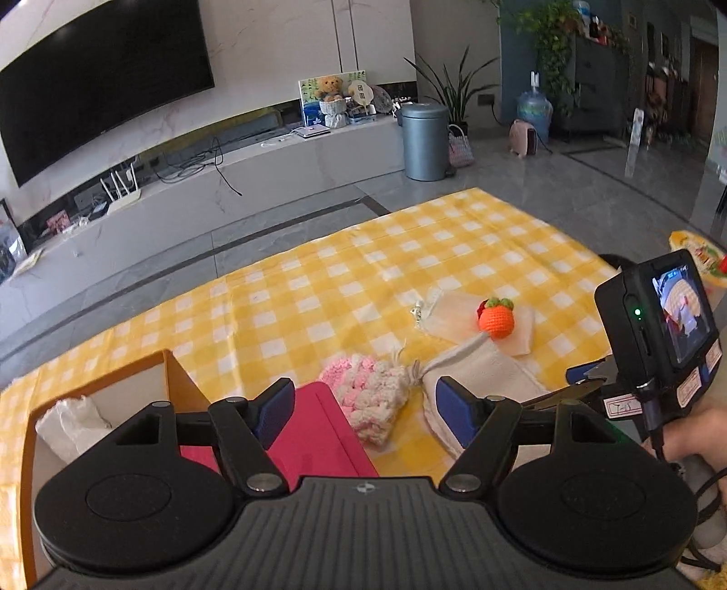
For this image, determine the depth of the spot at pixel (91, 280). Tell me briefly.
The camera sees the spot at pixel (91, 280) at a depth of 4.3 feet.

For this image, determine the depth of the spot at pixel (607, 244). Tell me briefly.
The camera sees the spot at pixel (607, 244) at a depth of 3.8 feet.

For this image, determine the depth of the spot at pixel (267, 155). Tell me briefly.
The camera sees the spot at pixel (267, 155) at a depth of 4.7 feet.

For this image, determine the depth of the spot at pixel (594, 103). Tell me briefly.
The camera sees the spot at pixel (594, 103) at a depth of 6.5 feet.

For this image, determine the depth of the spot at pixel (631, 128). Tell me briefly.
The camera sees the spot at pixel (631, 128) at a depth of 7.3 feet.

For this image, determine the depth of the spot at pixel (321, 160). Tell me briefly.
The camera sees the spot at pixel (321, 160) at a depth of 5.1 feet.

